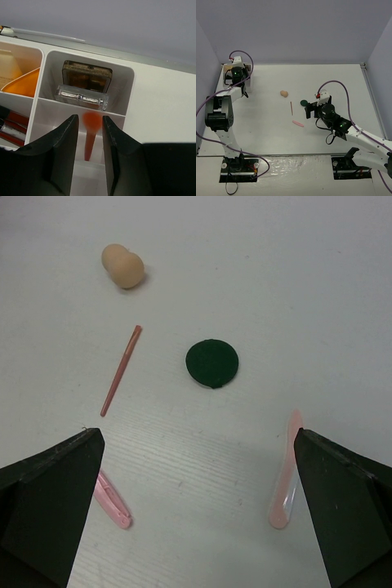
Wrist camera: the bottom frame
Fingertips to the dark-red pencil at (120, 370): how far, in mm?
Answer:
The dark-red pencil at (120, 370) is 195 mm away.
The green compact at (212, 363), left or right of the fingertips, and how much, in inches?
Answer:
Probably 0.6 in to the right.
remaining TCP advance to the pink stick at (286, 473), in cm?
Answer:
Approx. 4.7 cm.
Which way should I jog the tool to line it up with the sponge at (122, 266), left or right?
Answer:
Left!
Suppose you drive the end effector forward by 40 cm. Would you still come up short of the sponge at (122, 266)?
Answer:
nope
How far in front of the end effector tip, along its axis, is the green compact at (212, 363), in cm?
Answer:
The green compact at (212, 363) is 14.5 cm ahead.
